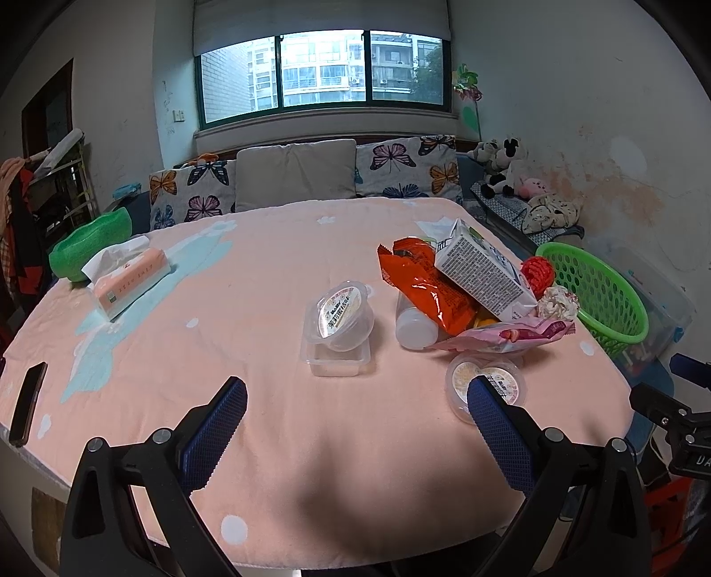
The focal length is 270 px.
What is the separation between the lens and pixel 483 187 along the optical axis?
4.206 ft

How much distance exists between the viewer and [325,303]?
0.856 ft

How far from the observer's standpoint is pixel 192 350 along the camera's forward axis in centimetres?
27.0

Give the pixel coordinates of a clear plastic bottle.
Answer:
(416, 326)

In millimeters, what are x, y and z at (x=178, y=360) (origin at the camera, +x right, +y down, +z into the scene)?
(-198, 66, 257)

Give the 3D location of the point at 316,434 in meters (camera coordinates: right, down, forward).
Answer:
(-0.030, 0.104, 0.196)

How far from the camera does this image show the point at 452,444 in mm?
183

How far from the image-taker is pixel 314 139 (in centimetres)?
164.3

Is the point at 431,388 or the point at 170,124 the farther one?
the point at 170,124

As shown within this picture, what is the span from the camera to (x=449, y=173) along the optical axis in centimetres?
122.7

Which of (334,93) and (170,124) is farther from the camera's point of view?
(334,93)

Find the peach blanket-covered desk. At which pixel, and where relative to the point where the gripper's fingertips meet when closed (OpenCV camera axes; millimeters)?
(276,444), offset (-61, 77, 57)

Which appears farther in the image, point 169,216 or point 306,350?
point 169,216

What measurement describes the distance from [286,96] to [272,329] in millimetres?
2146

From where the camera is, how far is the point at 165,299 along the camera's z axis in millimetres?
357

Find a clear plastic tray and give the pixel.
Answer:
(338,360)

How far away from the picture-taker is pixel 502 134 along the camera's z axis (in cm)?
125.9

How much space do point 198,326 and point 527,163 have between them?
61.78 inches

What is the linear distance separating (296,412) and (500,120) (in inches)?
72.12

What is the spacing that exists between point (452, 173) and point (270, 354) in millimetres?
1340
